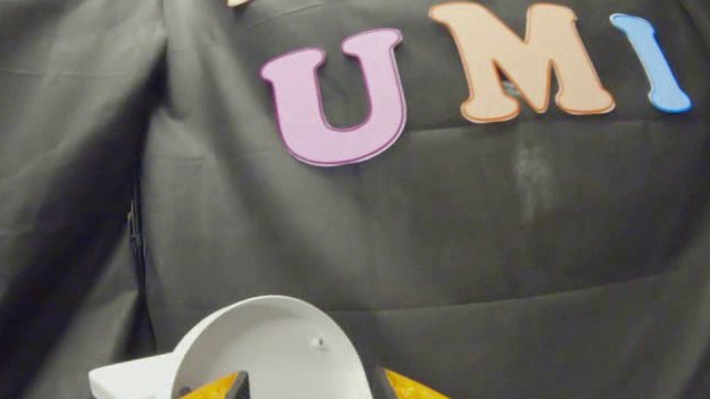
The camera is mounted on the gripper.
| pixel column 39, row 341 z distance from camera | 40.6 centimetres |
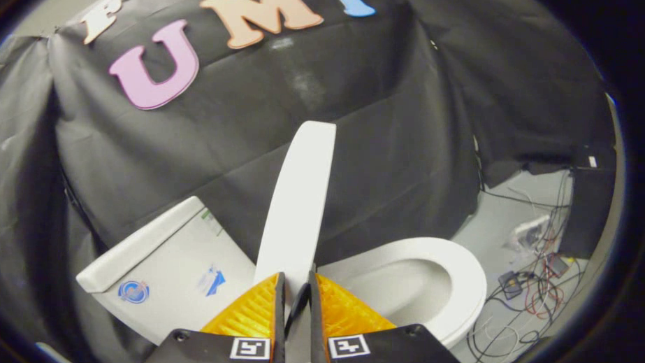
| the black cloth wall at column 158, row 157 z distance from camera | 52.0 centimetres |
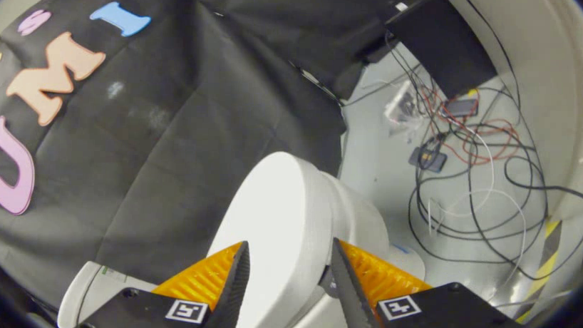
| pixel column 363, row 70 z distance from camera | 94.0 centimetres |
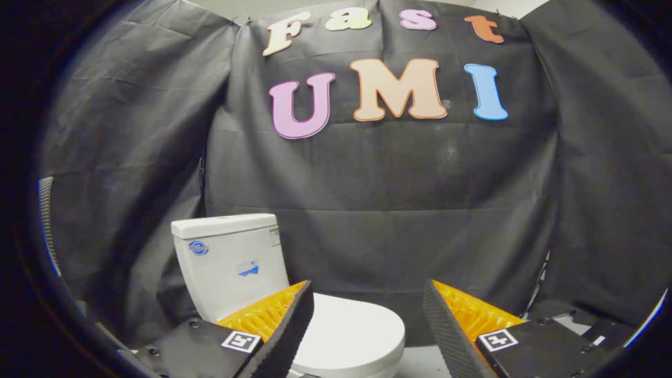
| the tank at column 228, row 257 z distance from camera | 50.5 centimetres |
